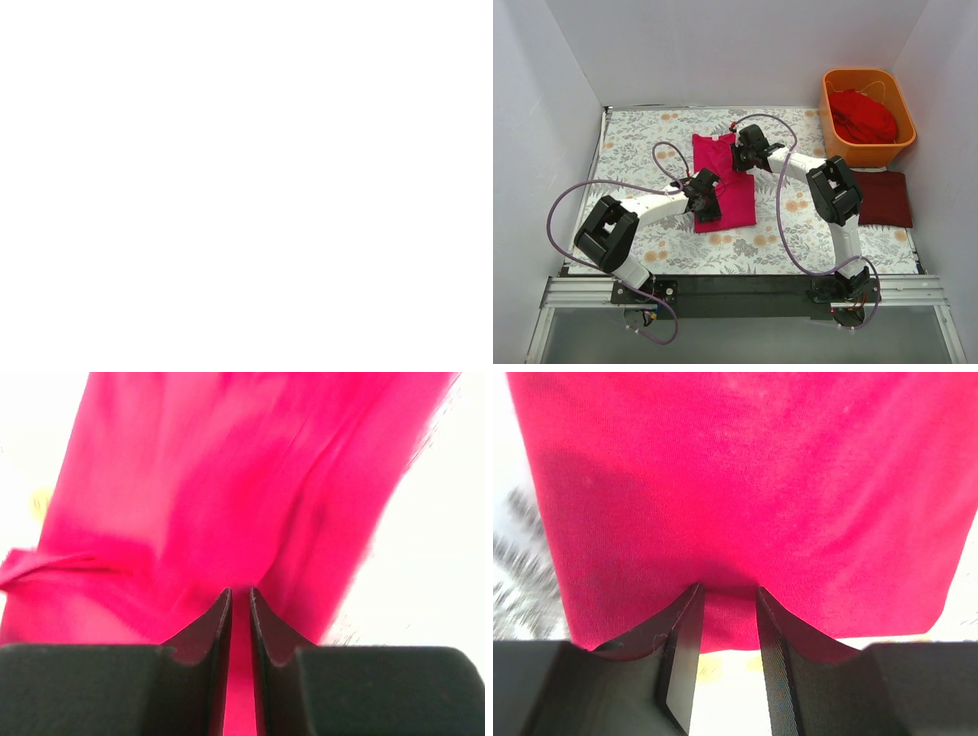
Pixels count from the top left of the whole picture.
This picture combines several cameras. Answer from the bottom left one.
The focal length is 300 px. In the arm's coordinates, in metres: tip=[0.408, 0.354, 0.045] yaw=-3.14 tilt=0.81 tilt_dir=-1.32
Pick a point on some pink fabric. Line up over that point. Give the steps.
Pink fabric: pixel (227, 486)
Going straight down, the gripper lands at: (246, 590)
Error right in the image ≈ -0.010 m
Error up in the image ≈ 0.056 m
Image right, in the arm's axes = (cos(yaw), sin(yaw)) = (cos(-3.14), sin(-3.14)) = (-1.000, -0.002)
Image up, in the arm's axes = (-sin(yaw), cos(yaw)) = (0.002, -1.000)
Move = error right × image right + error up × image up = -0.010 × (-1.000, -0.002) + 0.056 × (0.002, -1.000) = (0.010, -0.056) m
Goal = tip + move = (0.408, 0.354) + (0.010, -0.056) = (0.418, 0.298) m
Distance to move = √(0.010² + (-0.056)²) = 0.057 m
Lined up to begin with (within 0.02 m)? 0.057 ≥ 0.02, so no
